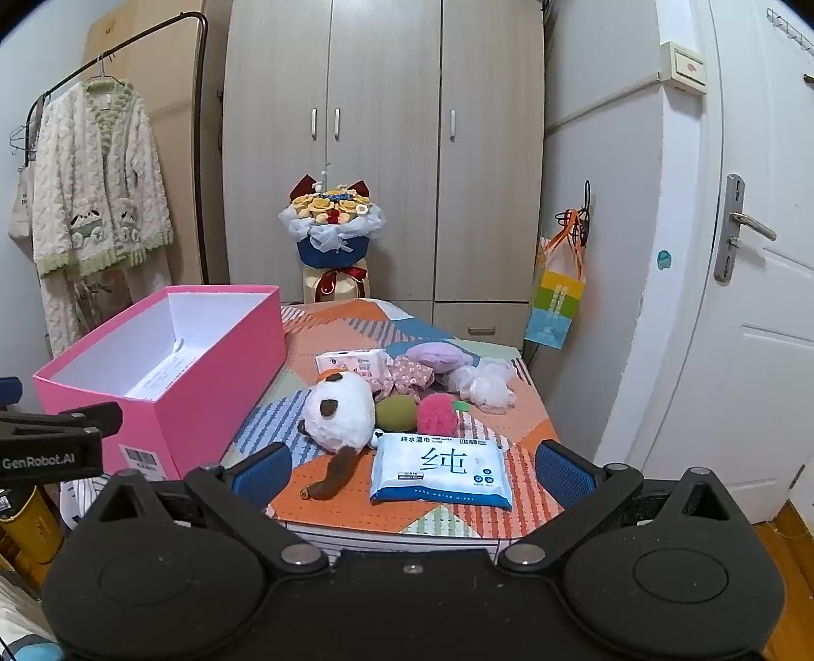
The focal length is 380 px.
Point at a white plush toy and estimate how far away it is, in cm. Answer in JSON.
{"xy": [337, 412], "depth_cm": 34.5}
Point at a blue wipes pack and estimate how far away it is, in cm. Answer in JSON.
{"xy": [436, 469], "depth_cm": 32.1}
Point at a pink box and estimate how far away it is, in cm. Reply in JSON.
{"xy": [176, 404], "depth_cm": 26.7}
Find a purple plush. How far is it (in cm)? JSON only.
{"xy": [442, 356], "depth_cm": 43.5}
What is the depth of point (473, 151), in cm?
106.6
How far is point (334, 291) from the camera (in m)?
1.024
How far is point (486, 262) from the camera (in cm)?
123.7
